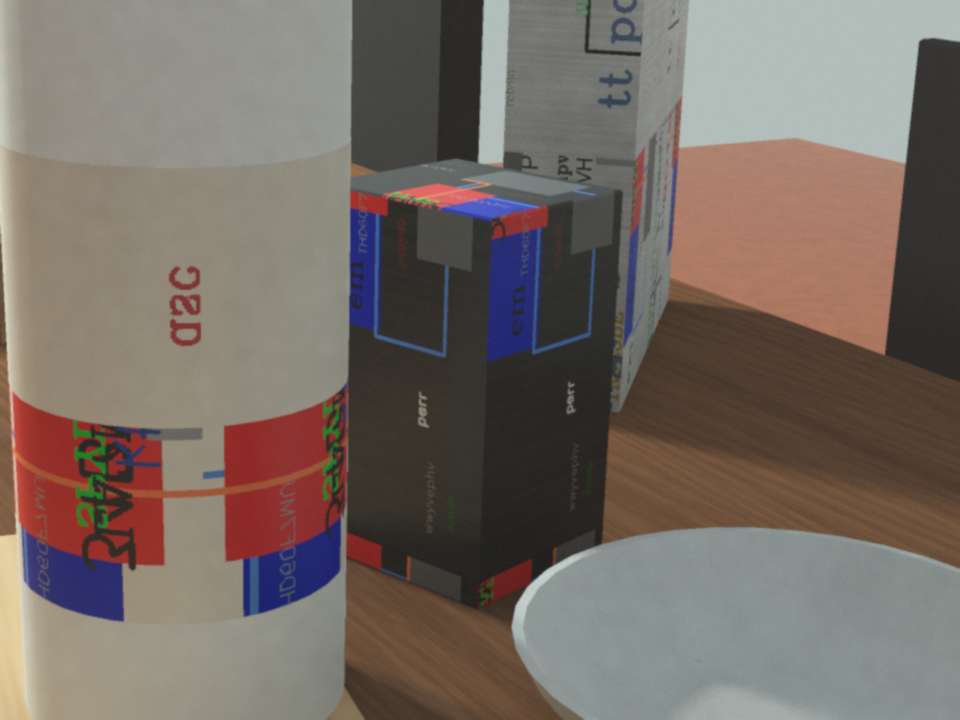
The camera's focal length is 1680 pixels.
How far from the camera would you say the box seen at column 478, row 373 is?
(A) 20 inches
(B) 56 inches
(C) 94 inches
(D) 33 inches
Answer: (A)
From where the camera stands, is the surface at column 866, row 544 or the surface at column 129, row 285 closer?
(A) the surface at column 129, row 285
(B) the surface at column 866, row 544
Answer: (A)
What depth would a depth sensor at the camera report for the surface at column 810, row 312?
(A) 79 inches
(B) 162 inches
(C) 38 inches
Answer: (B)
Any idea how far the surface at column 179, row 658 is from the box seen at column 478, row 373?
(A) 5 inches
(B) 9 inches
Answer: (A)
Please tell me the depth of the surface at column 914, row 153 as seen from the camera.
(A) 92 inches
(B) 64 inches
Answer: (A)
